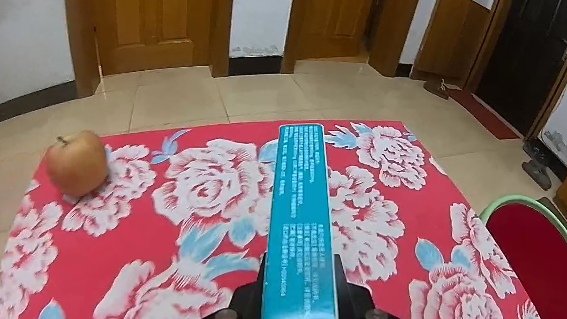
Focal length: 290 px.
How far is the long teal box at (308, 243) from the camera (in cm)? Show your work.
Real size ≈ 1.9 cm
Edge pixels: (268, 243), (331, 243)
Size in pixels = 331 - 268 = 63 px
Distance = focal length * real size / size in pixels = 290 * 1.9 / 63 = 8.7 cm
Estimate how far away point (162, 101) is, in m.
1.380
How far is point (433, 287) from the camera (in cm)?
24.2
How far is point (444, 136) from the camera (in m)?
1.633
